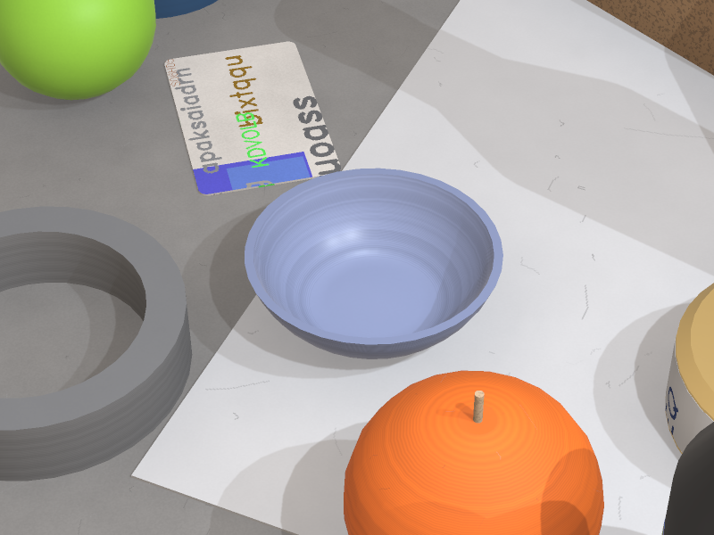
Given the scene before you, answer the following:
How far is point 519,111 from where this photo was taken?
25.49 inches

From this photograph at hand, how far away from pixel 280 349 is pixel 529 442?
0.448 ft

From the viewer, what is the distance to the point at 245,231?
0.600 meters

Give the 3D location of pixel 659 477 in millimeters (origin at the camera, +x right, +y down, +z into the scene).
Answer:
(93, 65, 515)

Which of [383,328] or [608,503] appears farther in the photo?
[383,328]

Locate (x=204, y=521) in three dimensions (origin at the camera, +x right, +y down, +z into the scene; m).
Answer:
(-0.046, 0.077, 0.505)

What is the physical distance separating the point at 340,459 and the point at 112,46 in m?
0.196

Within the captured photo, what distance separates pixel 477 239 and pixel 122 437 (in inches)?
5.38

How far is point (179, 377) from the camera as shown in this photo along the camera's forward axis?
53.7 centimetres

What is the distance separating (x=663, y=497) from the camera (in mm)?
509

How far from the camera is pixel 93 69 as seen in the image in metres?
0.626

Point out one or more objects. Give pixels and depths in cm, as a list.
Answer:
- card [250, 119]: 64.6 cm

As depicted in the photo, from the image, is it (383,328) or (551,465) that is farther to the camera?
(383,328)

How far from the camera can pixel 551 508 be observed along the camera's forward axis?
0.436 metres

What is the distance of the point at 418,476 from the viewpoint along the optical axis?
43.7 cm

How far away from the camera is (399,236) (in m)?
0.583

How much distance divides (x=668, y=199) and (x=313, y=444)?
0.172 meters

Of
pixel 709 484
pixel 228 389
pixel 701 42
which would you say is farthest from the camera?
pixel 701 42
